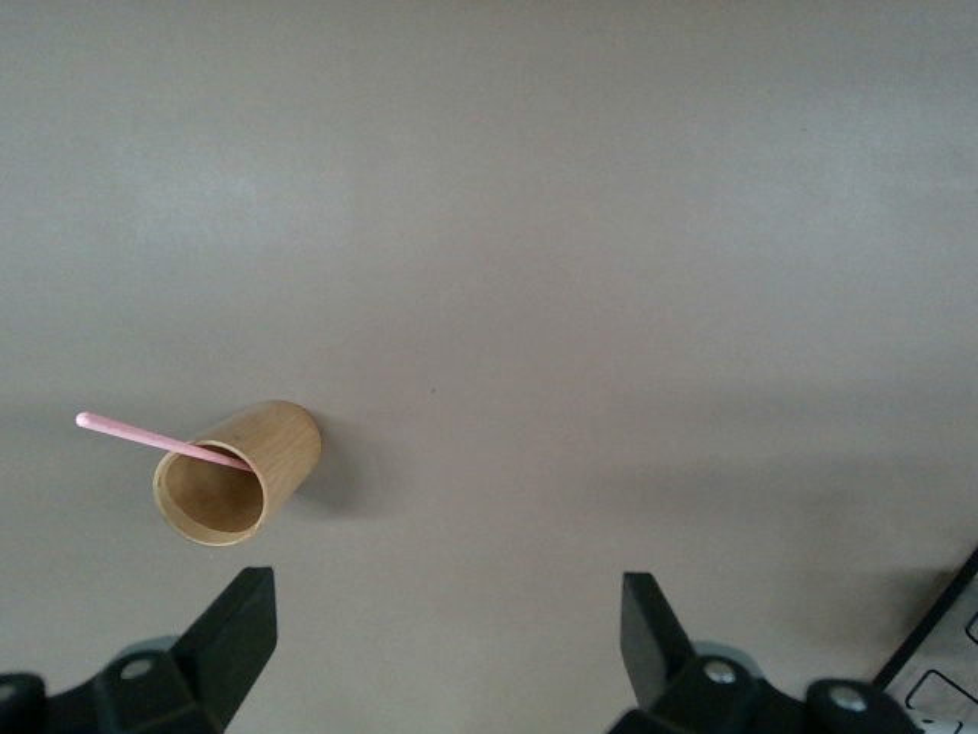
Compute the lateral displacement of the wooden cup at (216, 503) from the center of the fingertips. (Unit: cm)
=> left 20.2 centimeters
Give me the side offset to the pink chopstick at (89, 421), measured from the fingertips. (Unit: cm)
=> left 21.0 centimeters
Forward gap along the gripper's pointing direction between gripper tips and the pink chopstick at (89, 421), in cm?
=> about 16.3 centimeters
Distance from the jaw tips to the wooden cup at (216, 503) along the approach axis, in cm?
=> about 28.9 centimeters
